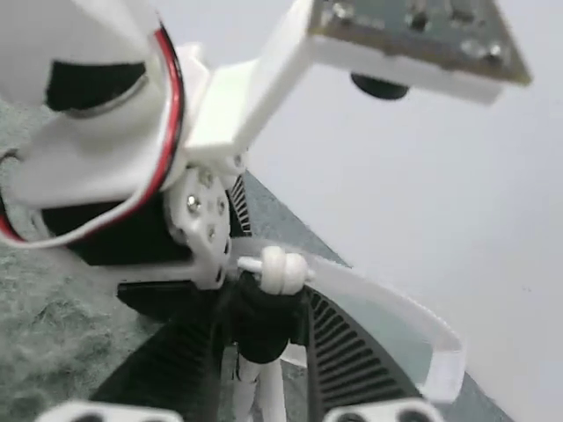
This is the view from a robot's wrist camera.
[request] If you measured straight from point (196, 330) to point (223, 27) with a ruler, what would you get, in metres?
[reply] The distance of point (196, 330) from point (223, 27) is about 0.53 m.
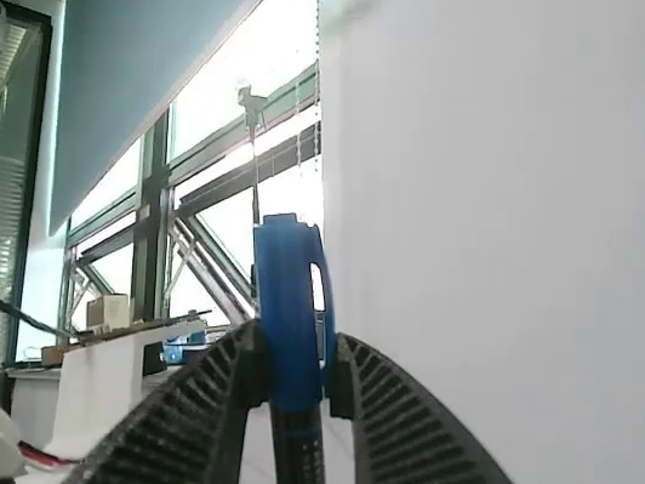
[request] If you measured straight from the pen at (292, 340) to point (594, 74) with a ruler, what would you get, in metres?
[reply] The distance of the pen at (292, 340) from point (594, 74) is about 0.43 m.
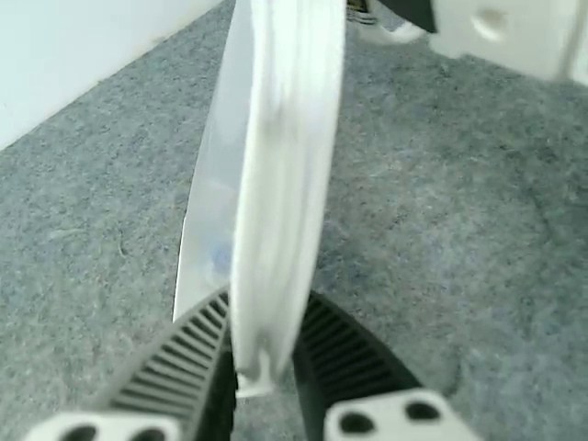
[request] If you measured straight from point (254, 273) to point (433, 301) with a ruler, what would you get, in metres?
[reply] The distance of point (254, 273) from point (433, 301) is about 0.16 m.
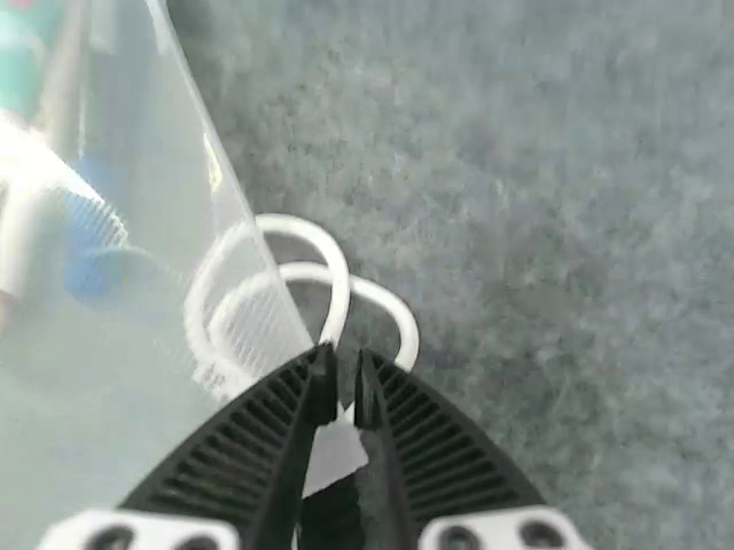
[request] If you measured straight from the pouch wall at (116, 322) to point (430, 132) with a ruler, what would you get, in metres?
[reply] The distance of the pouch wall at (116, 322) from point (430, 132) is about 0.13 m.
